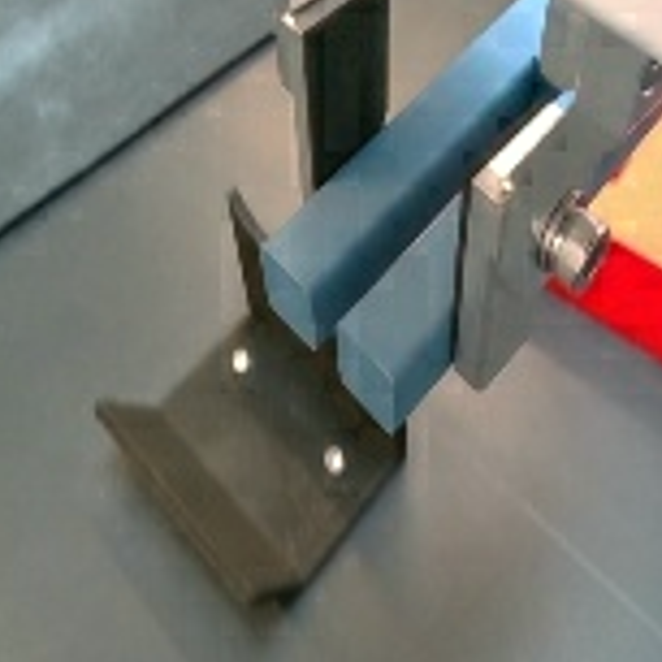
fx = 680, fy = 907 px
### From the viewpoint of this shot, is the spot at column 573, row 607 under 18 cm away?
Nope

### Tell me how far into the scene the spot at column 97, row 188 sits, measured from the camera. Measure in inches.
Roughly 19.4 in

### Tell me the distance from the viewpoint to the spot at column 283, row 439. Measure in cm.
Roughly 36.5 cm

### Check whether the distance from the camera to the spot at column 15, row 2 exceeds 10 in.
Yep

